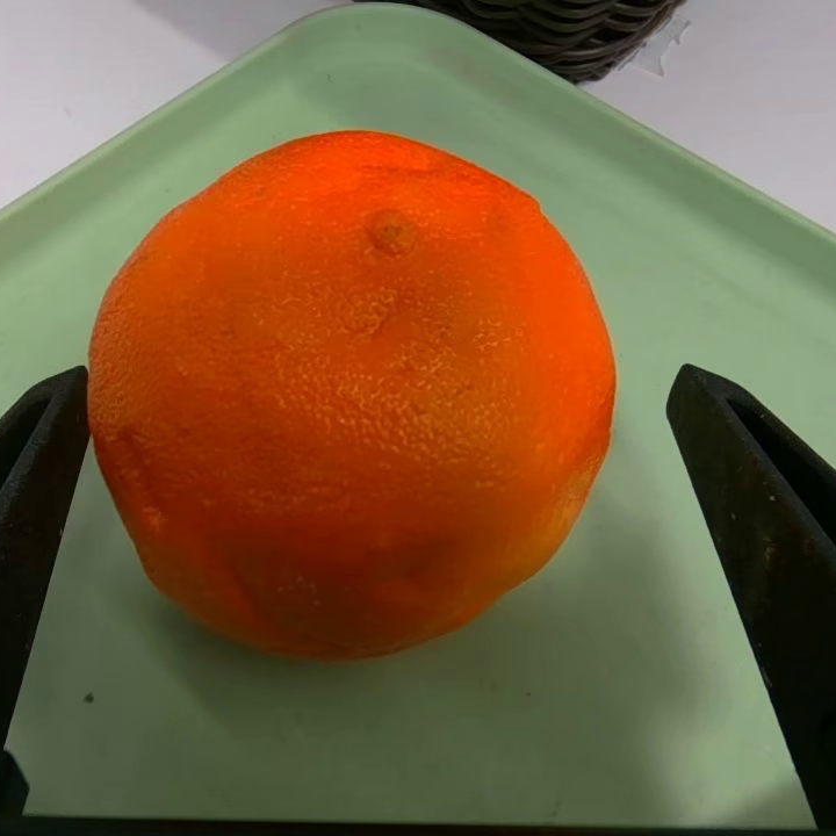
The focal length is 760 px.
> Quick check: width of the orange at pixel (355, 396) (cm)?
6.3
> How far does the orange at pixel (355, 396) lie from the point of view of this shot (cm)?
8.3
